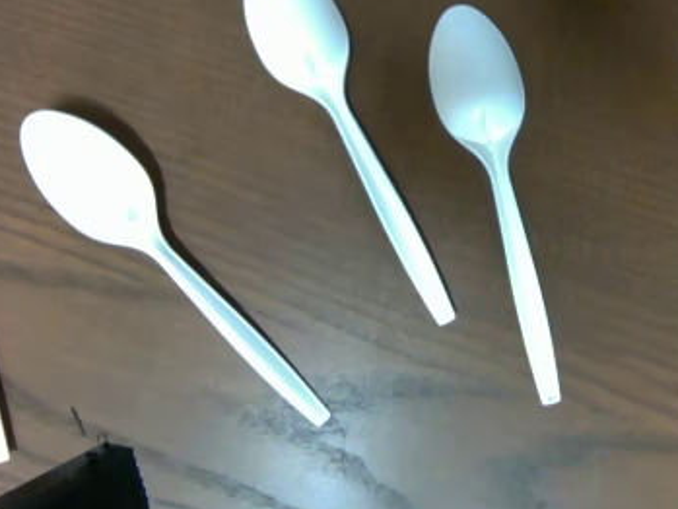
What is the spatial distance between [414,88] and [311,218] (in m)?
0.069

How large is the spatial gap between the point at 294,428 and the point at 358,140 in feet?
0.405

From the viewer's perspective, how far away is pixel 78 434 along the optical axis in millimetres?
285

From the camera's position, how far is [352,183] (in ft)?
0.867

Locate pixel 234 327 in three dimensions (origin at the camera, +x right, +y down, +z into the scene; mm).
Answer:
(-42, 30, 272)

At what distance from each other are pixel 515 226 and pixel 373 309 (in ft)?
0.225

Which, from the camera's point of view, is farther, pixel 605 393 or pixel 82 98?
pixel 82 98

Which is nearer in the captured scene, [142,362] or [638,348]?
[638,348]

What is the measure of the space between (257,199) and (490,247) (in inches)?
3.90

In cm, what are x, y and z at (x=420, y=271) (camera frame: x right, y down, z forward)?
(3.4, 0.7, 26.0)

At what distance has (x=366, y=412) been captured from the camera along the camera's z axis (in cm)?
26.7

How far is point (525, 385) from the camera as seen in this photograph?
0.257m

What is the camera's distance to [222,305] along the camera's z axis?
10.72 inches

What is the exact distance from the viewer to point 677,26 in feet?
0.799

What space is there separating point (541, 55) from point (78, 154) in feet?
0.635

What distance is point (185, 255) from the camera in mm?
275

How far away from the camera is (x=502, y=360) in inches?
10.16

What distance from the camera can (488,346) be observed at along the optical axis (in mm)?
259

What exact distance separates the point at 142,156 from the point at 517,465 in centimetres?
20.4

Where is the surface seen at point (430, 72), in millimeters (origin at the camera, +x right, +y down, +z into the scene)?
(38, -75, 258)
